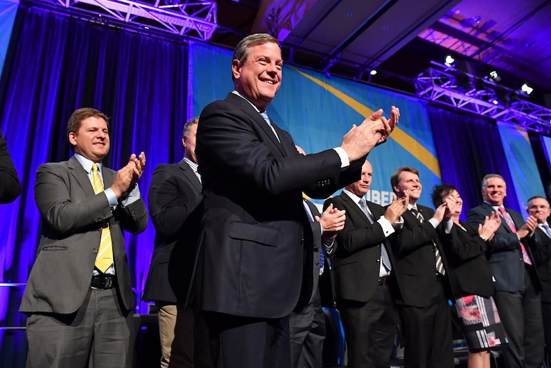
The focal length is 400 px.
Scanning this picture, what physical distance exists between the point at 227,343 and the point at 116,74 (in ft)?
13.5

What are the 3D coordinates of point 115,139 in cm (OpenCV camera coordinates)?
(-167, -47, 421)

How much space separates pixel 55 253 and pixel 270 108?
142 inches

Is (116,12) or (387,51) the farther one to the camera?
(387,51)

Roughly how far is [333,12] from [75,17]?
304 centimetres

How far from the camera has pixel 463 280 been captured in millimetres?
3012

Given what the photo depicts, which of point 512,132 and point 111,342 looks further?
point 512,132

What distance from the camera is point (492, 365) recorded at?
3770 millimetres

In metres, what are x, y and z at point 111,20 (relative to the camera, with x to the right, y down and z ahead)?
(-1.88, -1.87, 4.64)

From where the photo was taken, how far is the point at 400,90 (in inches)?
251

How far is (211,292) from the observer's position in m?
1.06

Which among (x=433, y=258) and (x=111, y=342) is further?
(x=433, y=258)

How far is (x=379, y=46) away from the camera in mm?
5789

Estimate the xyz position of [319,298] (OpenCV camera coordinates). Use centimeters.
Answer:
(28, 72, 255)

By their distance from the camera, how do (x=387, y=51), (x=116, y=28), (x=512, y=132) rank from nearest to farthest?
(x=116, y=28) → (x=387, y=51) → (x=512, y=132)

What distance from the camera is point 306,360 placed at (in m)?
2.41

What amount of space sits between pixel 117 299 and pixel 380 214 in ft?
6.54

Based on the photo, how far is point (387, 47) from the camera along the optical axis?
5.82 meters

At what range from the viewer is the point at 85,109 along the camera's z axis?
2180 millimetres

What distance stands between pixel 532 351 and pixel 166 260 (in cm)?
324

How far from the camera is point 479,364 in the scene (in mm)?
2824

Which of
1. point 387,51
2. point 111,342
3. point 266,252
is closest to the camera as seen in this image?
point 266,252

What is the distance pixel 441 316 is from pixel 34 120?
3981mm
